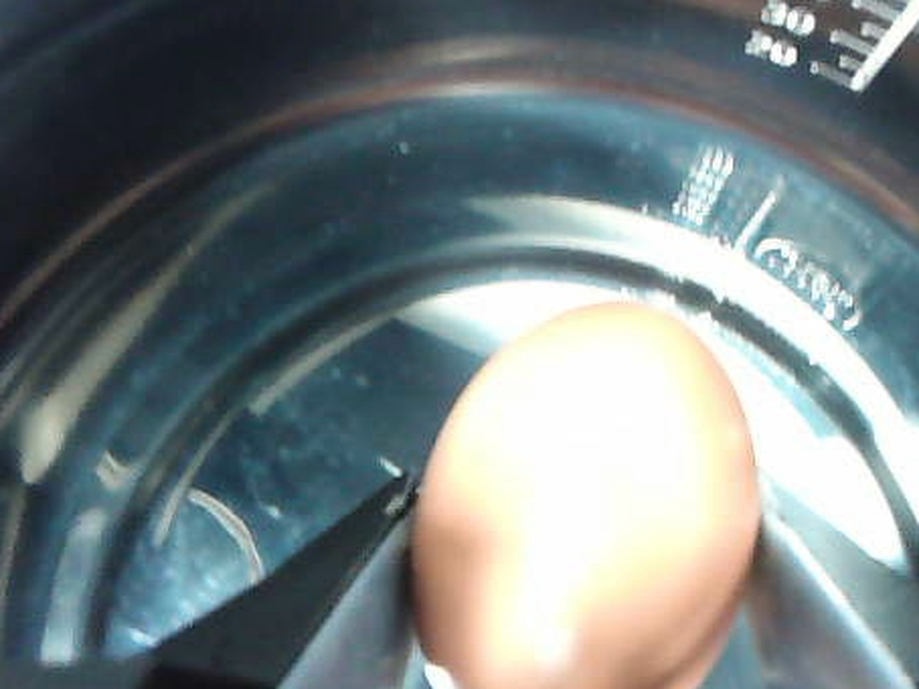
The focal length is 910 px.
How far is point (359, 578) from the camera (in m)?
0.10
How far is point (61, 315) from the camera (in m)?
0.14
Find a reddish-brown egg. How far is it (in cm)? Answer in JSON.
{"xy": [588, 505], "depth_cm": 10.1}
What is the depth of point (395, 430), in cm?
16.9
